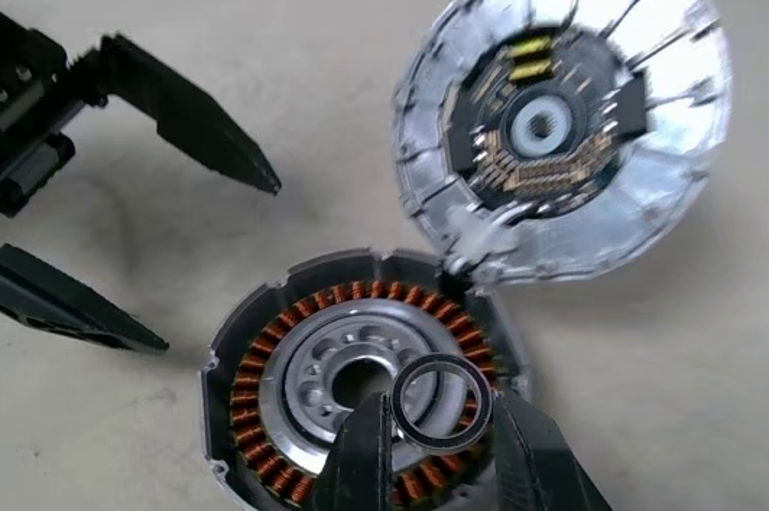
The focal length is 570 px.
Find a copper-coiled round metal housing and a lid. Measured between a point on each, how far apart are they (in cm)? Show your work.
Copper-coiled round metal housing: pixel (320, 341), depth ≈ 16.1 cm
Lid: pixel (564, 107), depth ≈ 15.2 cm
Gap in the image plane ≈ 9.1 cm
Depth gap = 16.1 − 15.2 = 0.9 cm
Total distance = √(gap in the image plane² + depth gap²) = √(9.1² + 0.9²) = 9.1 cm
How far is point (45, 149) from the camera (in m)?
0.199
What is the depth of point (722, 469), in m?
0.146
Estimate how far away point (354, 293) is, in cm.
17.2
